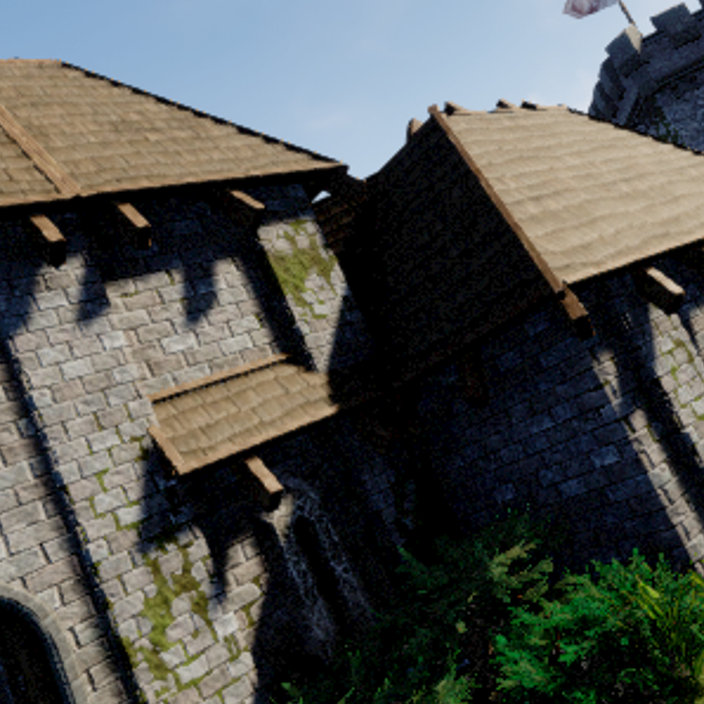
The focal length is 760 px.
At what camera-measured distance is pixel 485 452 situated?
29.0 ft

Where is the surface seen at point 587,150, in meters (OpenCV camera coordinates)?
(3.36, -2.90, 10.25)

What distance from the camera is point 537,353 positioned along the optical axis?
307 inches

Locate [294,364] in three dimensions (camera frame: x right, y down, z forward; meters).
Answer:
(-0.64, 0.12, 9.16)

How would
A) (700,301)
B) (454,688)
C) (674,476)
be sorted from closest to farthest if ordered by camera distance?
(454,688) < (674,476) < (700,301)

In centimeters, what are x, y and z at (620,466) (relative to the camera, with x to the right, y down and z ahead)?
(268, 113, 737)

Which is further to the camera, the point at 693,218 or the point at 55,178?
the point at 693,218

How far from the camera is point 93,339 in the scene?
7951mm

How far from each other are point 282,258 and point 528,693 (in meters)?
5.56

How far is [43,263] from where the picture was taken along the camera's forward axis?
26.2 feet

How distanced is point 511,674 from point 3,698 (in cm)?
839

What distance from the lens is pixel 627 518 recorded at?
747 cm

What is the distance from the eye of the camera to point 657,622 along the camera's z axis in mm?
5694

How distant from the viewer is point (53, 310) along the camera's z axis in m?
7.86

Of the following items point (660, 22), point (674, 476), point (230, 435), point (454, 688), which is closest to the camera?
point (454, 688)

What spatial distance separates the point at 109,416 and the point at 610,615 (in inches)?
194

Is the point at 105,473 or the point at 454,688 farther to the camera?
the point at 105,473

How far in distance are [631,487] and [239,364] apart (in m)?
4.46

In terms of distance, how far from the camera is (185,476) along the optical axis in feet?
24.8

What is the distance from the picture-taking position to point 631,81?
34.6 metres

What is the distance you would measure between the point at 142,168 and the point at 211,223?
1005 millimetres

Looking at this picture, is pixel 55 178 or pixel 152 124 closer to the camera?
pixel 55 178

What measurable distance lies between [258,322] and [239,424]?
147 centimetres
